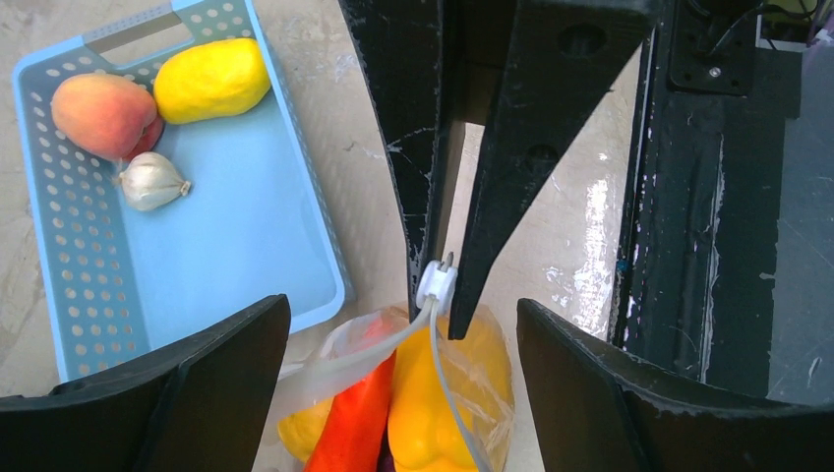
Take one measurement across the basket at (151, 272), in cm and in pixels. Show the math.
Physical size ≈ 21.7 cm
Edges: (31, 209), (305, 150)
Size in the image = √((305 - 31)² + (209 - 150)²) = 280 px
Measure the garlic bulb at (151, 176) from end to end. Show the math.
Physical size ≈ 4.7 cm
Edges: (141, 153), (163, 204)
Size in the image = √((163 - 141)² + (204 - 153)²) = 56 px
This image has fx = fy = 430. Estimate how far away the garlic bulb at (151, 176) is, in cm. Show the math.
Depth = focal length × physical size / size in the image = 430 × 4.7 / 56 = 36.1 cm
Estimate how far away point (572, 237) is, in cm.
37.3
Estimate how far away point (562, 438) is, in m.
0.102
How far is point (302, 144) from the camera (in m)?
0.339
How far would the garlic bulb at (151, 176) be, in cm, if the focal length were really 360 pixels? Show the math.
Depth = focal length × physical size / size in the image = 360 × 4.7 / 56 = 30.2 cm
